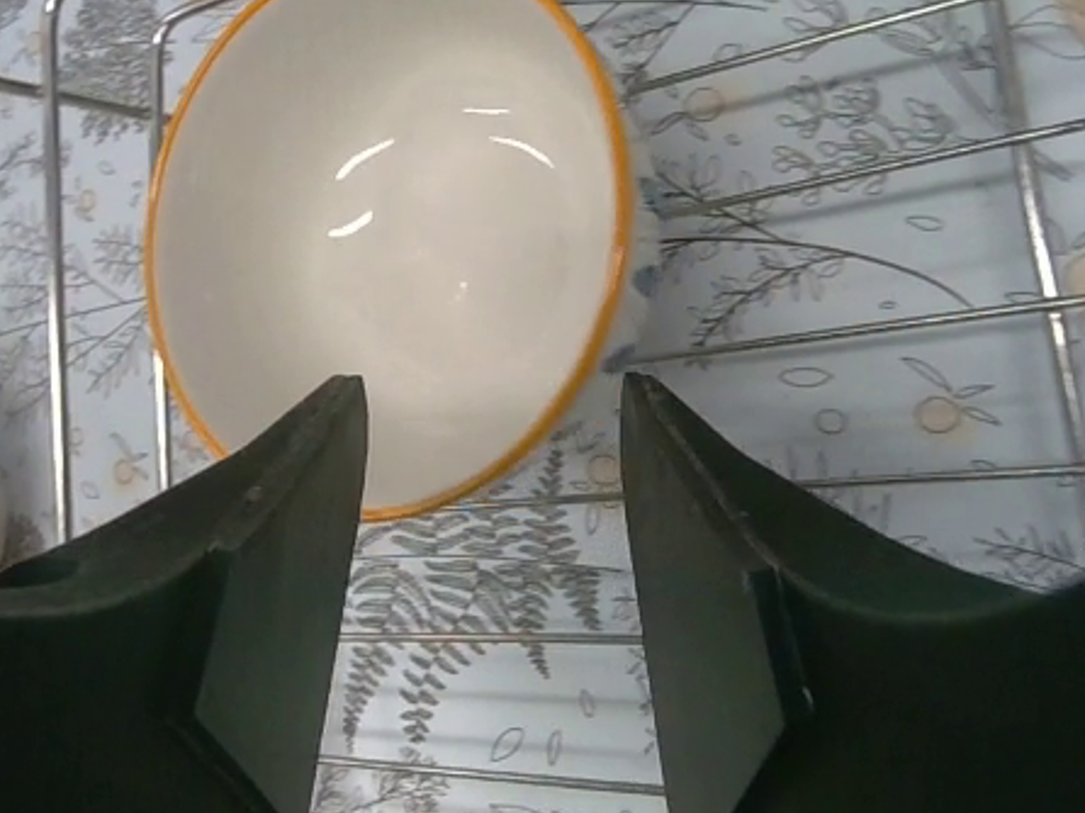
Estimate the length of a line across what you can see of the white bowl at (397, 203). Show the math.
Actual span ~ 10.9 cm
Edge pixels: (201, 435), (573, 27)
Span in pixels = sqrt((573 - 201)**2 + (435 - 27)**2) = 552 px
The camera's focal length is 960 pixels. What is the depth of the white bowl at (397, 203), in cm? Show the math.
Distance = focal length * actual span / span in pixels = 960 * 10.9 / 552 = 19.0 cm
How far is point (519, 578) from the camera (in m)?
0.245
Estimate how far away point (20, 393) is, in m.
0.345
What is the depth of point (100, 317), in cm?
32.8
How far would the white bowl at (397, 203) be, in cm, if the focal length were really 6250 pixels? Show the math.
Distance = focal length * actual span / span in pixels = 6250 * 10.9 / 552 = 123.4 cm
